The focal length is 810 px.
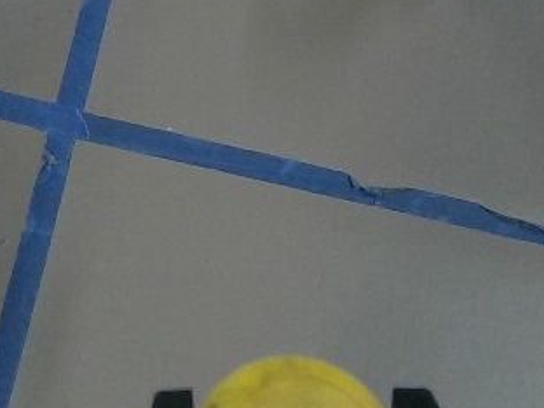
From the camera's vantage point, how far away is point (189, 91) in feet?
0.945

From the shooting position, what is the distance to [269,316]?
286 millimetres

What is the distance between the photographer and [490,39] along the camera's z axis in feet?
1.019

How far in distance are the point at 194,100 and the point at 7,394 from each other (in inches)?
4.65

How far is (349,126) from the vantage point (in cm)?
29.7

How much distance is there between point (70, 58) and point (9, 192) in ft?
0.170

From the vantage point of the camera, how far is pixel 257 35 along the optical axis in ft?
0.965

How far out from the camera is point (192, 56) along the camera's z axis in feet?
0.949

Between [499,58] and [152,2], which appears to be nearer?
[152,2]

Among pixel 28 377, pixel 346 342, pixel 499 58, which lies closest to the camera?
pixel 28 377

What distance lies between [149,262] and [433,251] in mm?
103

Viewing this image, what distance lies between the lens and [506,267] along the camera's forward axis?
0.995ft

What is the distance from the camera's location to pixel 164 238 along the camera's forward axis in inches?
11.09

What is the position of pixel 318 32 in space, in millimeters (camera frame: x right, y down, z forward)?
(17, -64, 299)

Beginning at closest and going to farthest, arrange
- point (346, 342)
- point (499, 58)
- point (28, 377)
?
1. point (28, 377)
2. point (346, 342)
3. point (499, 58)

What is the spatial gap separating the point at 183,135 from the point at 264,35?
0.158ft

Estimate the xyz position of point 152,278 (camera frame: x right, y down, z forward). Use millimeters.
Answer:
(-41, 25, 280)

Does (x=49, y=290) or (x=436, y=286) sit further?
(x=436, y=286)

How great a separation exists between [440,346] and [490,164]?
0.070m

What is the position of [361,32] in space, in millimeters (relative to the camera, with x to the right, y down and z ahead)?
(34, -65, 302)

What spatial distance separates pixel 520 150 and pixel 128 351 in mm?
162

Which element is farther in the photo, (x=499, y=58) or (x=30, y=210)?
(x=499, y=58)

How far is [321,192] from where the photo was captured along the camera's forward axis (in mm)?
293
